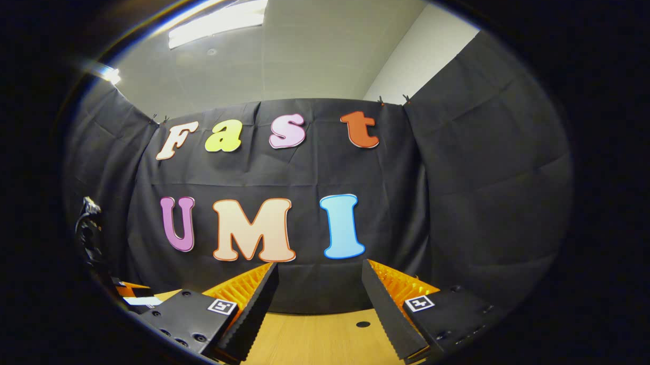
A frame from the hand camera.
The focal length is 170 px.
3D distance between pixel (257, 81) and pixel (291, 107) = 131.8 cm
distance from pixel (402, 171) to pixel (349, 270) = 57.8 cm
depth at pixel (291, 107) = 88.5 cm
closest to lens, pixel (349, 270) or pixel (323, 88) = pixel (349, 270)
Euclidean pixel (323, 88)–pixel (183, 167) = 197.0 cm
